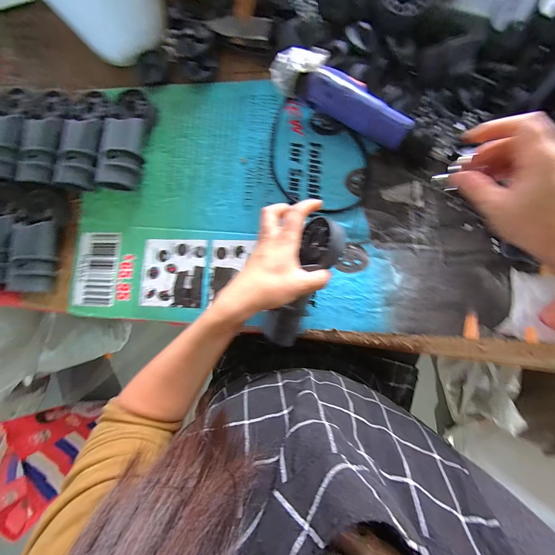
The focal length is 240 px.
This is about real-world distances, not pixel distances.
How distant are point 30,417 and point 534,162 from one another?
1411mm

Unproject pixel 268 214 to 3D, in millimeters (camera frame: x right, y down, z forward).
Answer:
(-11, -74, 277)

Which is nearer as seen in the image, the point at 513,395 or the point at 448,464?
the point at 448,464

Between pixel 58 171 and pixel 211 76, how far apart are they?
0.925 feet

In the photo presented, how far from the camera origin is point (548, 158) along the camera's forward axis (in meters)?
0.188

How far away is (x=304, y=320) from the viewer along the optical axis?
33.3cm

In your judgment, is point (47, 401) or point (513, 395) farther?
point (47, 401)

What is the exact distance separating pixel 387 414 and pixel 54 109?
25.23 inches

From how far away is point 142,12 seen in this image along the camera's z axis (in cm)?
38.5

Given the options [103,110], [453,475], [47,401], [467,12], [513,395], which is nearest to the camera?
[453,475]

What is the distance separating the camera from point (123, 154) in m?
0.364

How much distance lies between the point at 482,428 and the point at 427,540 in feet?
3.405

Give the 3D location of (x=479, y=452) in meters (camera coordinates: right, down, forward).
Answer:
(0.682, 0.594, 0.808)

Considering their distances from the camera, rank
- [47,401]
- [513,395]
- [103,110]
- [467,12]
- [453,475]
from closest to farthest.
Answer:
[453,475]
[467,12]
[103,110]
[513,395]
[47,401]

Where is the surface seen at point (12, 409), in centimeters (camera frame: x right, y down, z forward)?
(-109.3, 54.4, 98.3)

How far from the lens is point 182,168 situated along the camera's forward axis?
0.384 metres

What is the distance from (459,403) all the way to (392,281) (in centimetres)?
89.8

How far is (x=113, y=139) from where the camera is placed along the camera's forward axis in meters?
0.362

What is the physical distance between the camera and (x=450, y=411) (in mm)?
950

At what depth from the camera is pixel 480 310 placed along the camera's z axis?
31.6 cm

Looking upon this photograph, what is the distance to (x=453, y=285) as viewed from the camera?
0.326 m

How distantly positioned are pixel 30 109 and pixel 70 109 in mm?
77

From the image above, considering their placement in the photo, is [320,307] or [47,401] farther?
[47,401]
